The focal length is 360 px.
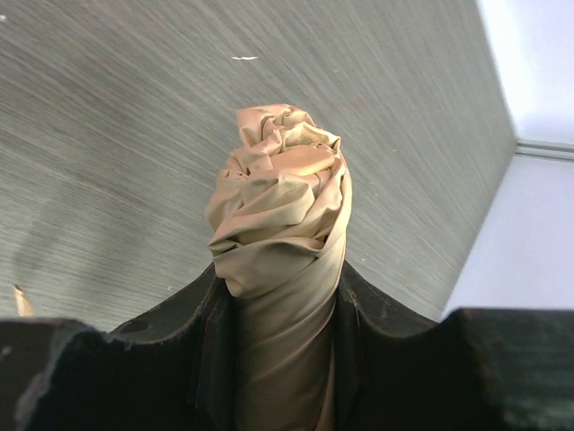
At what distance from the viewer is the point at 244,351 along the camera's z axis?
105mm

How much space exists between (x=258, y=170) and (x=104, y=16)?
0.201 metres

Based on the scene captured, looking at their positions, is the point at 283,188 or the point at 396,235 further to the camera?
the point at 396,235

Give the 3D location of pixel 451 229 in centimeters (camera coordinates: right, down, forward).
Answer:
(30.8, 2.7, 67.1)

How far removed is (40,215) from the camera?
0.757 ft

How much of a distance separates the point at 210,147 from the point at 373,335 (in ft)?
0.855

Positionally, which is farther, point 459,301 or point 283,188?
point 459,301

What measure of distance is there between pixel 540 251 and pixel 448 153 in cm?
34.0

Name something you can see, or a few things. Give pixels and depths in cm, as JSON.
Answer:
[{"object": "umbrella", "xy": [282, 200], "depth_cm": 9.6}]

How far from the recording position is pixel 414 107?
48.3cm

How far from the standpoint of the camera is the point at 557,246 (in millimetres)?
712

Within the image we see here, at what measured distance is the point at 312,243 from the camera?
0.097m

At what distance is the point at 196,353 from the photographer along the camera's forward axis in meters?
0.073

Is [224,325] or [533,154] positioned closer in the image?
[224,325]

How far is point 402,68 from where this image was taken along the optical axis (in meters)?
0.444

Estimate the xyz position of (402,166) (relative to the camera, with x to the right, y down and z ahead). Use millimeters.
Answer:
(161, -69, 501)

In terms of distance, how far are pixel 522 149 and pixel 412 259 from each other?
46.2 centimetres

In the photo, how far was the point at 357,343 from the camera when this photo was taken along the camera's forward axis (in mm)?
74
